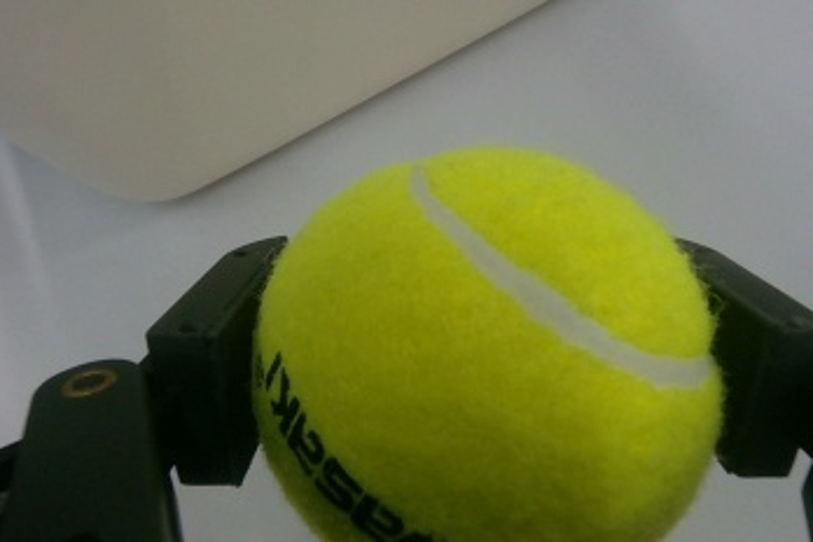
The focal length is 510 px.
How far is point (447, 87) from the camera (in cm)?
20.0
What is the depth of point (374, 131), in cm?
19.7
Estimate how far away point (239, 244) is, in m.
0.189
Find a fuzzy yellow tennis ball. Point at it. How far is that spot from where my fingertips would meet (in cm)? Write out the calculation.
Where the fingertips would meet: at (469, 309), depth ~ 11.2 cm
Fuzzy yellow tennis ball: at (489, 386), depth ~ 5.7 cm
Forward = object depth - fingertip depth = 5.7 - 11.2 = -5.5 cm
Right of the fingertips ~ -0.2 cm
Down from the fingertips ~ 0.5 cm
Distance = sqrt(forward**2 + right**2 + down**2) = sqrt((-5.5)**2 + (-0.2)**2 + 0.5**2) = 5.5 cm
